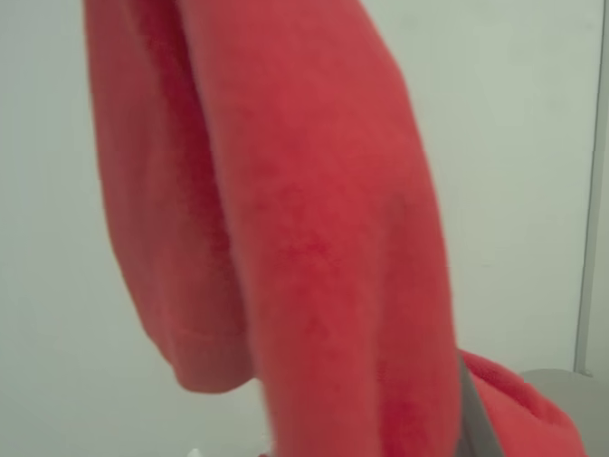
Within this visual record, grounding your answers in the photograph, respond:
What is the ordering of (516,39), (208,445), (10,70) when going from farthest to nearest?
(516,39), (208,445), (10,70)

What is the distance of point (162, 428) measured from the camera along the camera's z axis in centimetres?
57.8

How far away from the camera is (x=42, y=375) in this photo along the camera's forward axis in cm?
52.3

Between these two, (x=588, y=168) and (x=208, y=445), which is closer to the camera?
(x=208, y=445)

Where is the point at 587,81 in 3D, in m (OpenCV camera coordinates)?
(0.551, -0.297, 0.803)

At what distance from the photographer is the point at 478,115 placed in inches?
27.93

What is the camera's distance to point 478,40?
69.6 centimetres

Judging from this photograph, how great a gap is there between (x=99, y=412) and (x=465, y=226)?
1.867 ft

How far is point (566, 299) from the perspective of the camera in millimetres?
834

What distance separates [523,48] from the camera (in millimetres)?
731

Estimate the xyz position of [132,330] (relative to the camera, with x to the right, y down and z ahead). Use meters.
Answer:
(-0.194, 0.119, 0.555)

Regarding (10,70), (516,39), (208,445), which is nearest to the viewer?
(10,70)

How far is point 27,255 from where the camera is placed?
51.1 centimetres

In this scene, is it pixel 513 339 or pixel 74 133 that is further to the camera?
pixel 513 339

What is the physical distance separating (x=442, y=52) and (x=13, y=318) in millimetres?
640

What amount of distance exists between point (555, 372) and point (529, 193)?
1.195 feet

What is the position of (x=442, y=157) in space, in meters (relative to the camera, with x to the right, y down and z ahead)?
(0.214, -0.113, 0.680)

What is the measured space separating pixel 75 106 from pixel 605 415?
0.813m

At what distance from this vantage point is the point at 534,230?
77.6 cm

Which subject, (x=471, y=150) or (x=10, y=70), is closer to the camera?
(x=10, y=70)

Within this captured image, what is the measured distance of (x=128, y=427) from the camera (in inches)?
22.12

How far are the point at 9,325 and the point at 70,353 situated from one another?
0.203ft

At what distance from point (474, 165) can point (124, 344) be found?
56.5 centimetres
